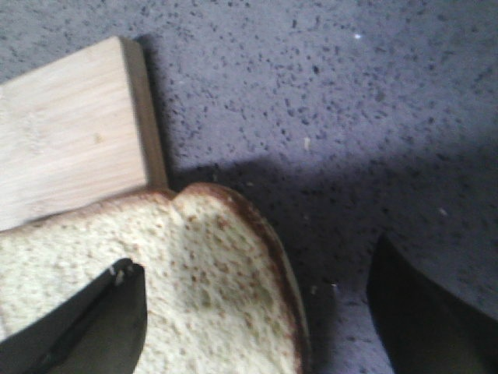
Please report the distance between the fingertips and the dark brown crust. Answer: Roughly 22 mm.
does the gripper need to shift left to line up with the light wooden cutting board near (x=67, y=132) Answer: Yes.
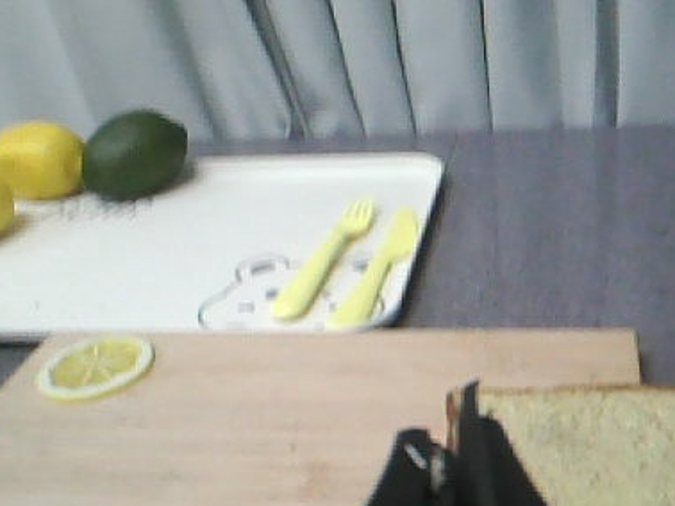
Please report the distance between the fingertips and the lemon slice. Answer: Roughly 401 mm.
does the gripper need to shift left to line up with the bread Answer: No.
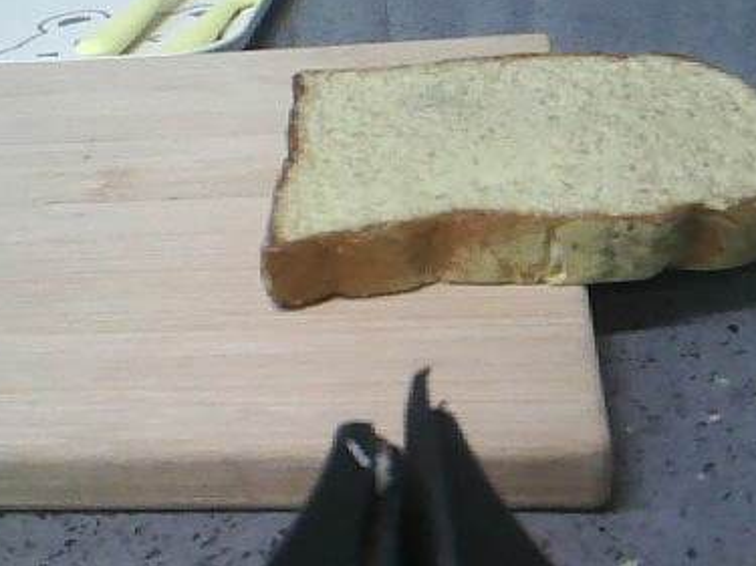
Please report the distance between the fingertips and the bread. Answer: Roughly 155 mm.
